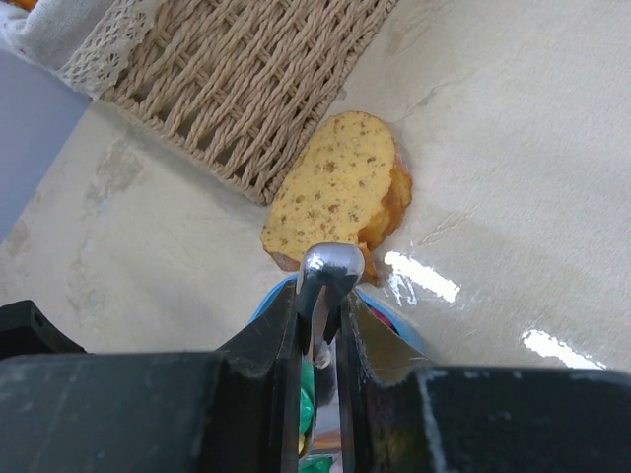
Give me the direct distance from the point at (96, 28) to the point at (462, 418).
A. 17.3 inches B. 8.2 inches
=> B.
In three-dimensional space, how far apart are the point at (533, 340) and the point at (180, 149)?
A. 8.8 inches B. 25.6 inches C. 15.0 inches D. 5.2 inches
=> A.
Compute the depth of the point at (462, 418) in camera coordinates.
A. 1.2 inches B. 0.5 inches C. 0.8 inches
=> A.
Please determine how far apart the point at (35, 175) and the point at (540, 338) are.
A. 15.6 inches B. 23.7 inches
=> B.
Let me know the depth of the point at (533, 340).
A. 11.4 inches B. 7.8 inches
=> B.
